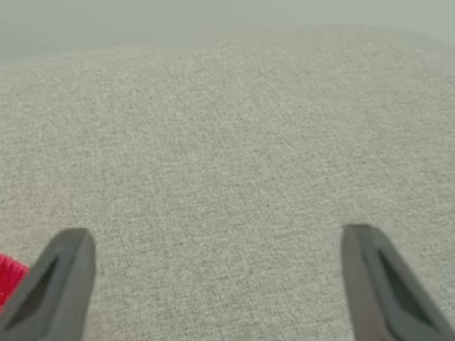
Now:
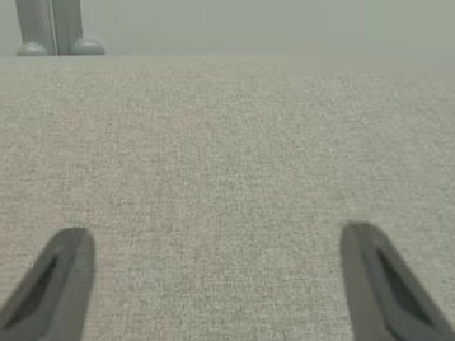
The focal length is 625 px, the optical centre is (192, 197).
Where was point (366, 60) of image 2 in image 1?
[216, 37]
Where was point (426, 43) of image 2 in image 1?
[299, 22]
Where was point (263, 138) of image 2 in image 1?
[118, 112]
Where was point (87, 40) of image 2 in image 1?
out of view
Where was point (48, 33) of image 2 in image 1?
out of view
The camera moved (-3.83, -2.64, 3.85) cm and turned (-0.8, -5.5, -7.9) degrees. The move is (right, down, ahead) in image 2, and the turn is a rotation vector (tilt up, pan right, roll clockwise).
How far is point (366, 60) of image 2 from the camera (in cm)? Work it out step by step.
Same point in image 1: (216, 37)
Lens distortion: small
Corrected for the turn = (216, 37) rotated by (0.8, 5.5, 7.9) degrees = (299, 35)
Parallax in x = 299 - 366 = -67 px
Pixels from centre = 299 - 192 = 107 px
Depth = (focal length × move right - pixels from centre × move ahead) / parallax = (625 × (-3.83) - 107 × 3.85) / (-67) = (-2393.75 - 411.95) / (-67) = -2805.7 / (-67) = 41.9 cm
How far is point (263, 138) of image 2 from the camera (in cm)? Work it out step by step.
Same point in image 1: (118, 112)
Lens distortion: small
Corrected for the turn = (118, 112) rotated by (0.8, 5.5, 7.9) degrees = (191, 98)
Parallax in x = 191 - 263 = -72 px
Pixels from centre = 191 - 192 = -1 px
Depth = (focal length × move right - pixels from centre × move ahead) / parallax = (625 × (-3.83) - (-1) × 3.85) / (-72) = (-2393.75 - (-3.85)) / (-72) = -2389.9 / (-72) = 33.2 cm
